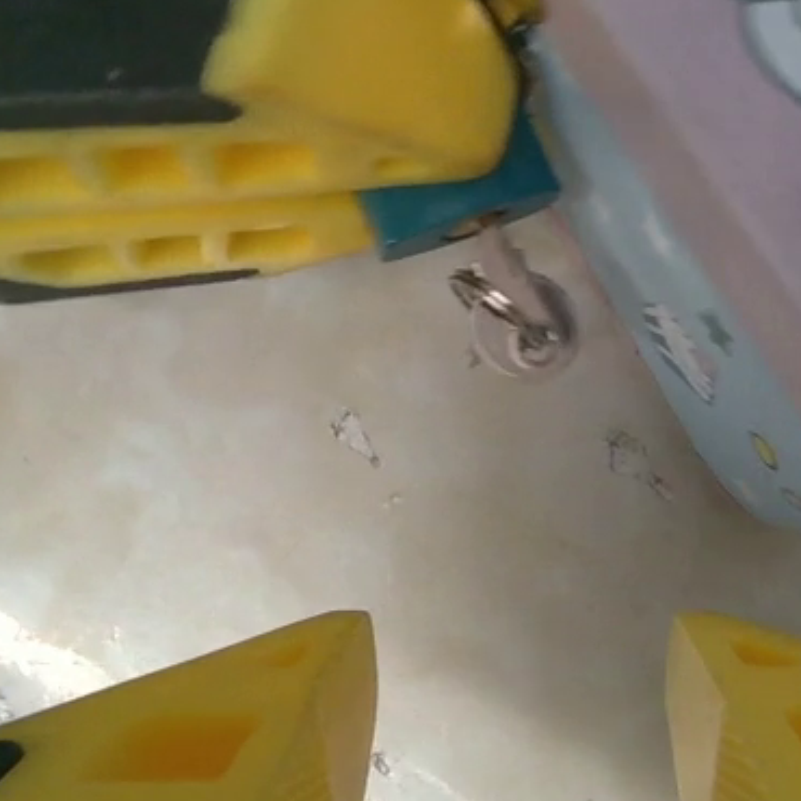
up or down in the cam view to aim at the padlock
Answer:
Up
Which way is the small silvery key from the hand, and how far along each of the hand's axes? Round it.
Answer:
0 centimetres to the right, 0 centimetres up, 8 centimetres forward
